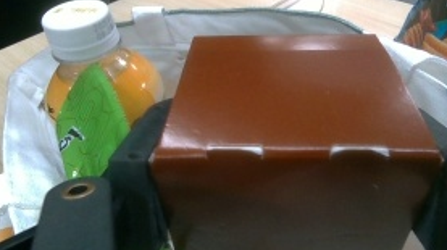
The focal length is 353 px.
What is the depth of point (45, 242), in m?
0.05
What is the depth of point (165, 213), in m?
0.08
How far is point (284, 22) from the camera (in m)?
0.20
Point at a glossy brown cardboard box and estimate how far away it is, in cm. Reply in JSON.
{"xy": [294, 139], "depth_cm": 7.1}
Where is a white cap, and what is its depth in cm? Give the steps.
Position in the image: (88, 57)
Edge pixels: (49, 41), (113, 19)
Apparent size = √((113 - 49)² + (41 - 19)²) = 68 px
Actual size ≈ 2.9 cm
Distance = focal length · actual size / apparent size = 353 · 2.9 / 68 = 15.1 cm
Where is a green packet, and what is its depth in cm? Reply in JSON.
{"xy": [92, 123], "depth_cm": 14.2}
